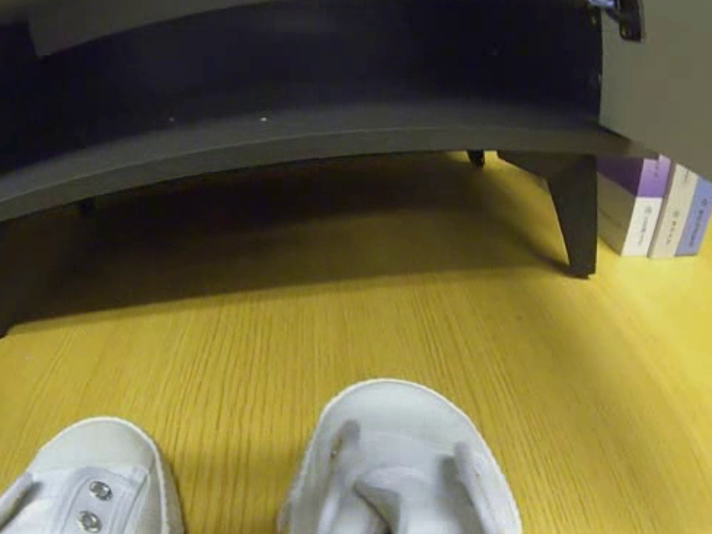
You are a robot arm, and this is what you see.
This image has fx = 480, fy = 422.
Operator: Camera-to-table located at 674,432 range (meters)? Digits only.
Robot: 0.201
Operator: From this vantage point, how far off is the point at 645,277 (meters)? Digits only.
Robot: 0.335
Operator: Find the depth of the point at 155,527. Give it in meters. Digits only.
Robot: 0.139
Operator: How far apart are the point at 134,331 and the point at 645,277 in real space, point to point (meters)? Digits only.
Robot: 0.405
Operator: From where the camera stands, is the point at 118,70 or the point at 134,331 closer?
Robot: point at 134,331
